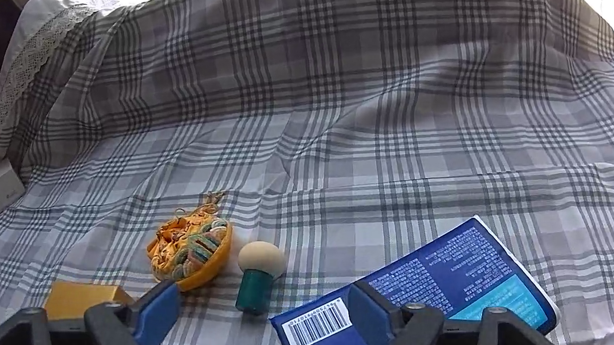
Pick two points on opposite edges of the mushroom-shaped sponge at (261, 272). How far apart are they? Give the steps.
True span ≈ 5.8 cm
Edges: (259, 314), (263, 241)
Span in pixels = √((263 - 259)² + (314 - 241)²) = 73 px
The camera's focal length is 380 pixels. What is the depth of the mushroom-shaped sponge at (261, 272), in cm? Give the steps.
Distance = focal length · true span / span in pixels = 380 · 5.8 / 73 = 30.2 cm
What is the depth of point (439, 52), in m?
0.408
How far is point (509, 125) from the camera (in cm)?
37.6
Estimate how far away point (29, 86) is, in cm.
52.8
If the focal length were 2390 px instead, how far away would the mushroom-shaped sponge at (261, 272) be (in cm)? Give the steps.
Distance = focal length · true span / span in pixels = 2390 · 5.8 / 73 = 189.9 cm
